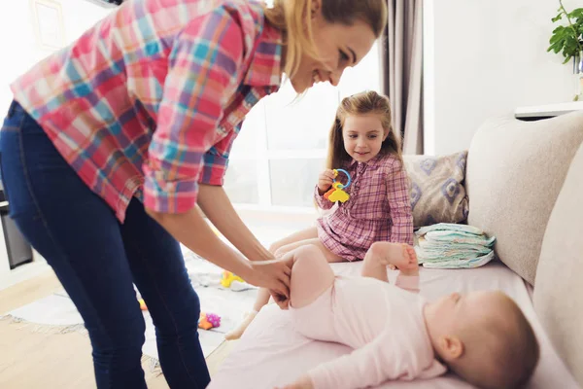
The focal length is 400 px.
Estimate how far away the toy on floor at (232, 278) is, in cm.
235.2
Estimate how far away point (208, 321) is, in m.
1.899
